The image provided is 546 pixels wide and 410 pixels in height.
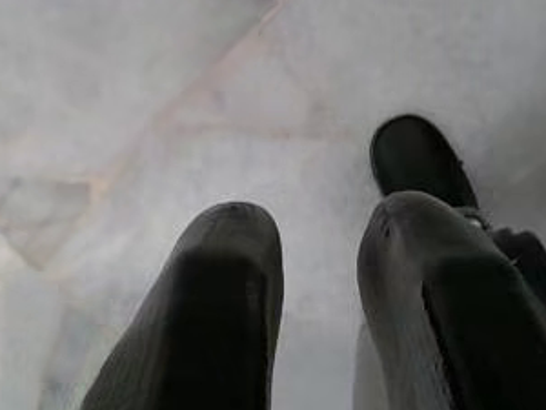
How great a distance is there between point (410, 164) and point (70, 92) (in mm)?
311

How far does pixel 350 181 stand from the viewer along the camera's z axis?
654 mm

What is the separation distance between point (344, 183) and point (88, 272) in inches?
10.00

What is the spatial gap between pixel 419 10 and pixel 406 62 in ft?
0.15

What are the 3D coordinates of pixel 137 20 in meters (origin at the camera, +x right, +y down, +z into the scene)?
(-0.120, -0.163, 0.647)

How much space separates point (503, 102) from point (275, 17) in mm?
208

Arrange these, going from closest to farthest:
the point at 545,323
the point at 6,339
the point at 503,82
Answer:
1. the point at 545,323
2. the point at 503,82
3. the point at 6,339

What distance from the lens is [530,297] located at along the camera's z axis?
0.07 m

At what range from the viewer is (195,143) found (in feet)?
2.17

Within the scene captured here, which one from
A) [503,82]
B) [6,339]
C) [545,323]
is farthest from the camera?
[6,339]

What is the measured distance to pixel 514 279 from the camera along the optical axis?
2.90 inches

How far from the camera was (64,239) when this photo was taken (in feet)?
2.27

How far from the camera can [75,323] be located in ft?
2.31

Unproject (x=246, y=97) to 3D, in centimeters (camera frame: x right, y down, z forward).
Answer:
(-2.4, -9.5, 64.9)

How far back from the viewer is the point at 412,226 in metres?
0.09

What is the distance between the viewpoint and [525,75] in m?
0.62

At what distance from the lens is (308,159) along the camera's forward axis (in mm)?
655

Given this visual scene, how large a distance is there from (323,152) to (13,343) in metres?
0.35

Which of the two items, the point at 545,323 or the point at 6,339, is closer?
the point at 545,323

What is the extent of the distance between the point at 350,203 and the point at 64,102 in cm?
27.4

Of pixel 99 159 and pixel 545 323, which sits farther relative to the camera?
pixel 99 159

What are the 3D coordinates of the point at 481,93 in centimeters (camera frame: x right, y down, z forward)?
(17.8, -9.5, 62.8)
